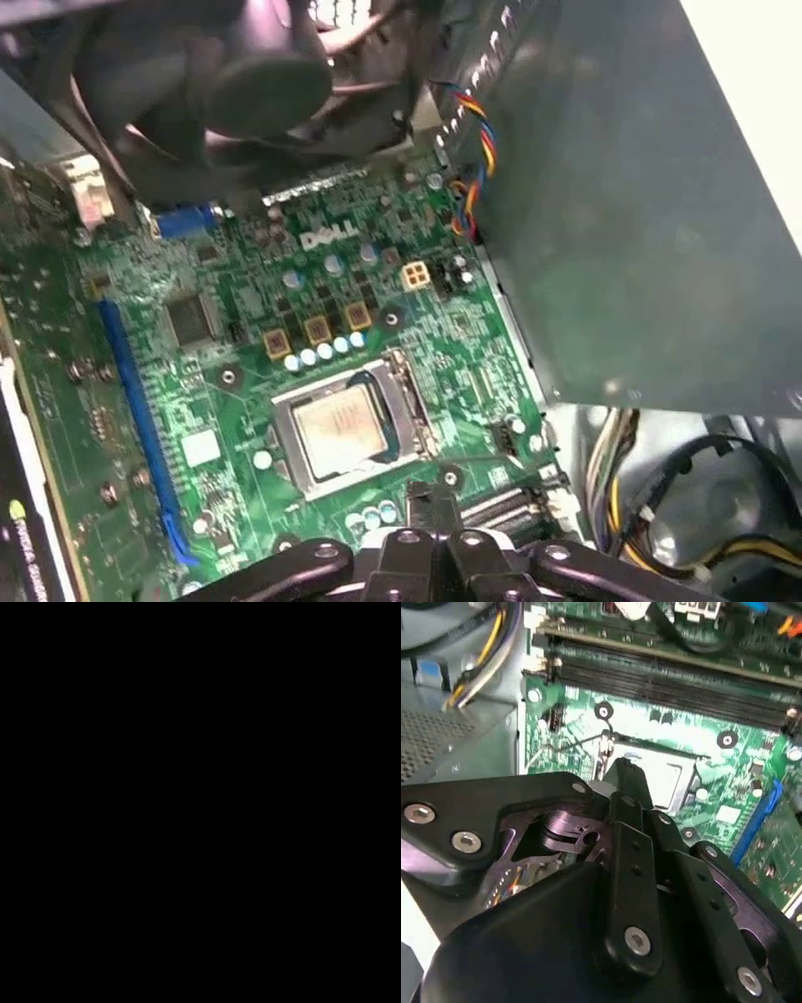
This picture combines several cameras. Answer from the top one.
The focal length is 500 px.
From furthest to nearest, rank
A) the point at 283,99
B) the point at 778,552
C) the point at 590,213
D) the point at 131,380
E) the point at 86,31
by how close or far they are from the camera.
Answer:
the point at 778,552
the point at 131,380
the point at 590,213
the point at 283,99
the point at 86,31

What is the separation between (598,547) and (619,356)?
0.333 ft

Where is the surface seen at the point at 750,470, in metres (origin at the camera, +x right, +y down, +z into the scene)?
(0.178, 0.084, 0.250)

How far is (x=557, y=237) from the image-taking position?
18.2 cm

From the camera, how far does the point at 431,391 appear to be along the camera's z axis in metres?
0.225

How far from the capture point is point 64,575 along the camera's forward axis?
0.131m

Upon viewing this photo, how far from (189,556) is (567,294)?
0.176 m

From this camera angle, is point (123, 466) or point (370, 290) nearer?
point (123, 466)

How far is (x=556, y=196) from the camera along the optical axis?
17.4cm

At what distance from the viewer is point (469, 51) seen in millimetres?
193

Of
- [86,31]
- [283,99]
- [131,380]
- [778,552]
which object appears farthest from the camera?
[778,552]

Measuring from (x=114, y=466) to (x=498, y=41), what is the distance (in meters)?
0.197

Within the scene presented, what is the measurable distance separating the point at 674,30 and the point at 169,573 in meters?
0.244

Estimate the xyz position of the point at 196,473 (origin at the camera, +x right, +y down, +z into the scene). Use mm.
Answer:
(-86, 69, 205)

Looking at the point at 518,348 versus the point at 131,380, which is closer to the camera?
the point at 131,380

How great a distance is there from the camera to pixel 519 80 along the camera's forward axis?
171 millimetres

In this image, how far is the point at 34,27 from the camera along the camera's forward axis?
0.083m

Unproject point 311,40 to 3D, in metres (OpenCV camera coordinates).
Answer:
(-0.023, -0.068, 0.126)

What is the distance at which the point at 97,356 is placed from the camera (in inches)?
7.17

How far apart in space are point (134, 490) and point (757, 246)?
0.201 m

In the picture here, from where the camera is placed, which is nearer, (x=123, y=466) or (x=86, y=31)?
(x=86, y=31)

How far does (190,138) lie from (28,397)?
0.285 feet

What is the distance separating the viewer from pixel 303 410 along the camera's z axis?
21.0 centimetres
